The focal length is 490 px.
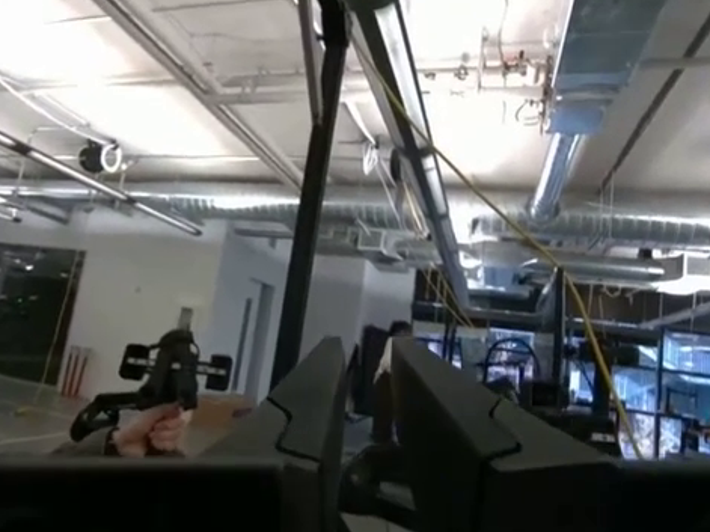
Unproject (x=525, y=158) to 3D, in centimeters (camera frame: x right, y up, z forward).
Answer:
(128.6, 81.1, 378.7)

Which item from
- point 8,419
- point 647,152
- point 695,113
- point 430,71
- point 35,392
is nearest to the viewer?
point 430,71

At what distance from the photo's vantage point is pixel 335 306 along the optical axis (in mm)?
5640

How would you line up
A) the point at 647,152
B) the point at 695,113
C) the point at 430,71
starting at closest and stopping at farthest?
1. the point at 430,71
2. the point at 695,113
3. the point at 647,152

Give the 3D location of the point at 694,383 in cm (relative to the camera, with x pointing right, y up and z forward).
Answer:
(349.8, -121.8, 519.4)

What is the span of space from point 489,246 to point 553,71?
2765 millimetres

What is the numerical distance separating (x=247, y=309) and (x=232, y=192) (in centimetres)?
148.4

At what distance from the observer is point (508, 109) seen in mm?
3151

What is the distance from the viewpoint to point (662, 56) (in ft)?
9.033

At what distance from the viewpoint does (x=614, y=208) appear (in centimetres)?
411.5

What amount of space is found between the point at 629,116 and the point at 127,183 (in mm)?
4520

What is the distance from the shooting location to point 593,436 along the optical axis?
2.245 ft

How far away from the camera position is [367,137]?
3791 mm

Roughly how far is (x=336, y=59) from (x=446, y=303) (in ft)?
15.604

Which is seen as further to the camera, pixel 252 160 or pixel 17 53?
pixel 252 160

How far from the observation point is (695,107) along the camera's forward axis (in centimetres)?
318.4

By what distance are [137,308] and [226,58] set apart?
325.3 centimetres

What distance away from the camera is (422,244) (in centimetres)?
559.4

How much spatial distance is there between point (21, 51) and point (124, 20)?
1266 mm

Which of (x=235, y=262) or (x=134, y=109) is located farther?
(x=235, y=262)

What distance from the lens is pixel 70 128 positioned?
4265mm

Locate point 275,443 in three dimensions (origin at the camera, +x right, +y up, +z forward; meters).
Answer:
(-0.010, -0.022, 0.061)

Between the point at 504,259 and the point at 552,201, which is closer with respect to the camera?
the point at 552,201
